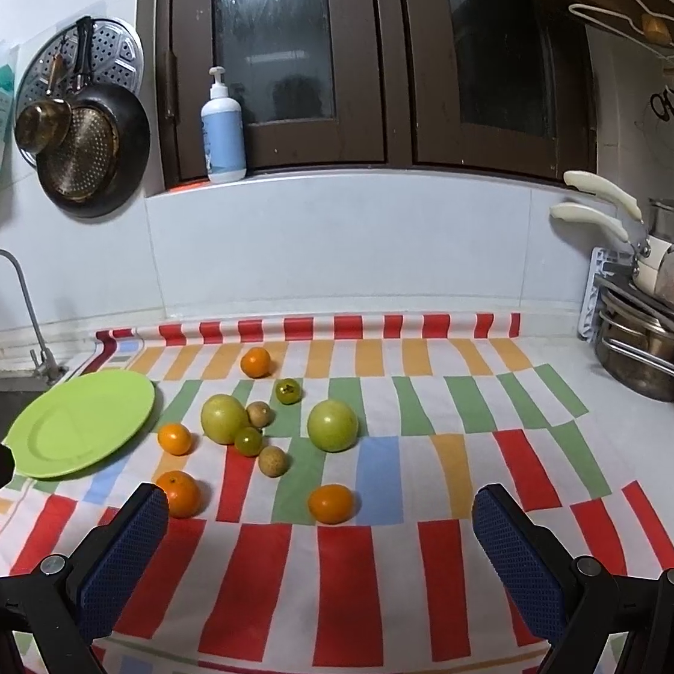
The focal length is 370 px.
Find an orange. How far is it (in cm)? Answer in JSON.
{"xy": [331, 503], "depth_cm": 27.2}
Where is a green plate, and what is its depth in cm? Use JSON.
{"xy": [83, 422], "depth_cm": 40.0}
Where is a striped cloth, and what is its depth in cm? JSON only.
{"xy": [291, 588], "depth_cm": 23.0}
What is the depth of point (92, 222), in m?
0.494
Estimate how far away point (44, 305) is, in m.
0.573
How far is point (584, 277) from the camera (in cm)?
50.4
